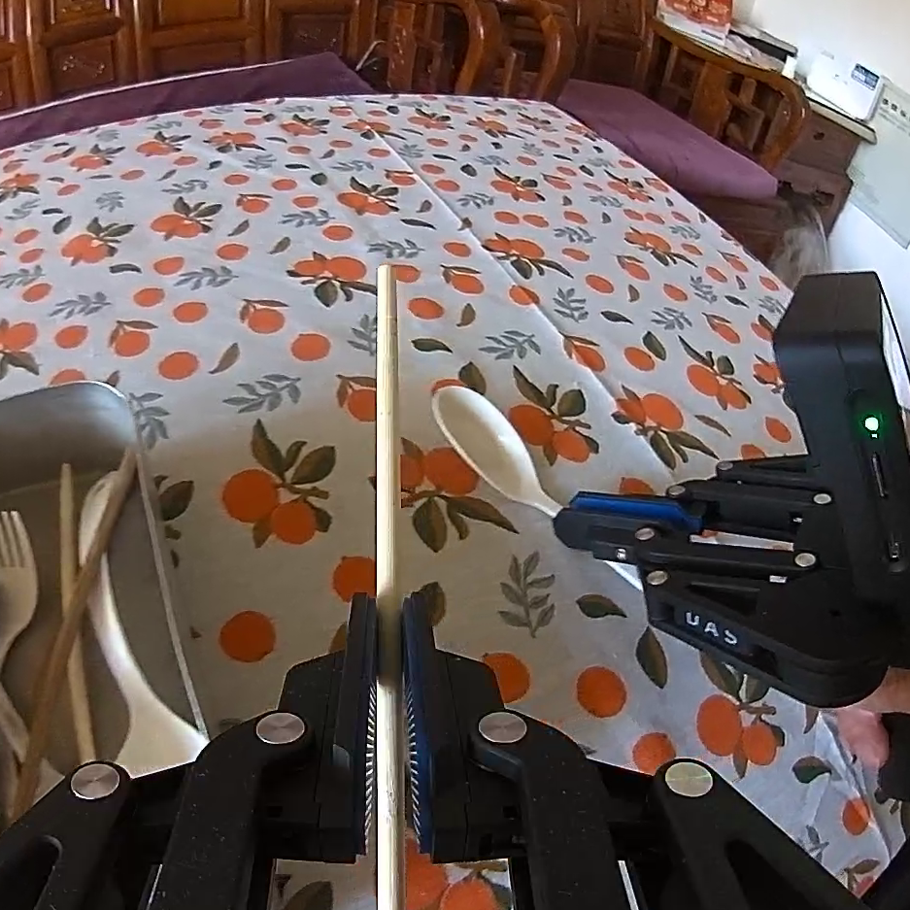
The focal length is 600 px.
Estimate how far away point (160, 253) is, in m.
0.36
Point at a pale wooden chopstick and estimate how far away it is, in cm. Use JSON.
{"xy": [49, 685], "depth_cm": 17.7}
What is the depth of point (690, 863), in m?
0.05
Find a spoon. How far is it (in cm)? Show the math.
Location: (475, 426)
Opposite edges: (441, 389), (553, 517)
Size in pixels = sqrt((553 - 441)**2 + (517 - 389)**2) = 170 px
True size ~ 7.7 cm
Distance from the camera = focal length * true size / size in pixels = 600 * 7.7 / 170 = 27.2 cm
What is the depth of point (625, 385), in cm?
32.6
